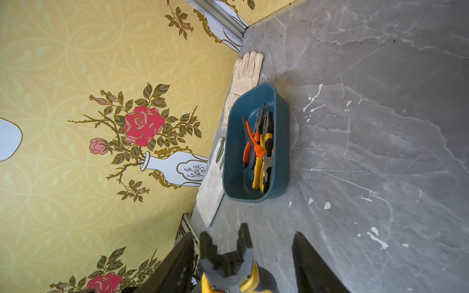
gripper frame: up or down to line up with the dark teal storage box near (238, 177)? Down.
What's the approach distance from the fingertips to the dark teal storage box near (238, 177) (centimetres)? About 28.6 centimetres.
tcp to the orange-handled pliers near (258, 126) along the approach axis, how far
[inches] About 13.1 inches.
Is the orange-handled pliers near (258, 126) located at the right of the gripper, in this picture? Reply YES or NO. YES.
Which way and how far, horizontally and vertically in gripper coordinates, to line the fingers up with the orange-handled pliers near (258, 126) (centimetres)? 4.5 centimetres to the right; 5.4 centimetres down.
